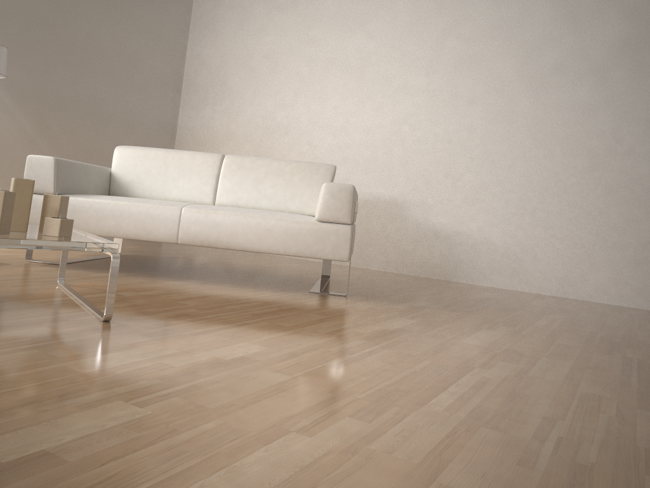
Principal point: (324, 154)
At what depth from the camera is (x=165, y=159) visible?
11.8 feet

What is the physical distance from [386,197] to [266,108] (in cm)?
153

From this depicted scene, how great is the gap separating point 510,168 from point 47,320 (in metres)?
3.35

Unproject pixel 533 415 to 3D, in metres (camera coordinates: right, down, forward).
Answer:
(0.48, 0.60, 1.28)

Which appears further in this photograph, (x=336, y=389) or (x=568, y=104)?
(x=568, y=104)

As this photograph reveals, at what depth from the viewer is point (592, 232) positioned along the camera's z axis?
12.6ft

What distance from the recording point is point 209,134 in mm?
5680

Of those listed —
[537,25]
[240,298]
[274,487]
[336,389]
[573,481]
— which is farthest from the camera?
[537,25]

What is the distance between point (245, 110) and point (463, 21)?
87.9 inches

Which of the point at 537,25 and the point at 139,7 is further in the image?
the point at 139,7

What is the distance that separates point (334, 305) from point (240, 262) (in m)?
1.74

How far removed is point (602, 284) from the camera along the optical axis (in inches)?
148

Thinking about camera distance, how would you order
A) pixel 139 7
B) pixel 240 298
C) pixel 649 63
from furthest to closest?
pixel 139 7 → pixel 649 63 → pixel 240 298

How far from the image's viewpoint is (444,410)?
1.26 m

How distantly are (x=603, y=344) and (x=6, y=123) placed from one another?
14.1 ft

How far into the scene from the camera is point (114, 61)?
519 cm

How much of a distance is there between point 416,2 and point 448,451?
4.19 metres

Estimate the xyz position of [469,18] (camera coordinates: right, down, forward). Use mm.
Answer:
(1169, -1106, 4498)

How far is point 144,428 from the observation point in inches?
39.3

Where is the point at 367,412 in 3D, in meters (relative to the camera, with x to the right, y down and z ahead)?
(0.09, 0.55, 1.19)

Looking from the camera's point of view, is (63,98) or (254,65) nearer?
(63,98)

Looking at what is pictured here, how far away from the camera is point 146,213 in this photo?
288 cm

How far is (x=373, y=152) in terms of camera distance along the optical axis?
4.75 metres
